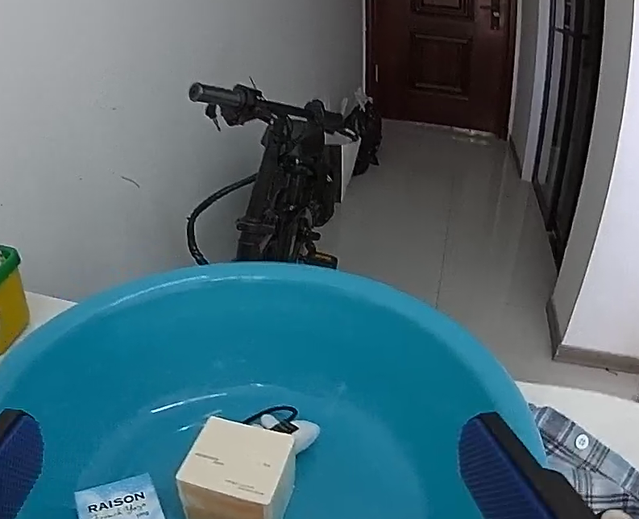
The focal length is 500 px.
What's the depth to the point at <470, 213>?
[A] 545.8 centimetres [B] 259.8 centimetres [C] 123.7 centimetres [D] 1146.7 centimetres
[B] 259.8 centimetres
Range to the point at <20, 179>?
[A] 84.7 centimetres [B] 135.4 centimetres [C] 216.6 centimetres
[A] 84.7 centimetres
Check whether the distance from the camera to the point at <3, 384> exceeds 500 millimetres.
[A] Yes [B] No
[B] No
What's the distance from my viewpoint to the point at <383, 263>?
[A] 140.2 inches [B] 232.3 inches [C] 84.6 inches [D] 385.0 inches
[C] 84.6 inches
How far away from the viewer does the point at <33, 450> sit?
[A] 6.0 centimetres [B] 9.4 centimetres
[B] 9.4 centimetres
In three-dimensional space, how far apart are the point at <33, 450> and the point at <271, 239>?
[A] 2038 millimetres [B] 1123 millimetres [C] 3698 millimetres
[B] 1123 millimetres
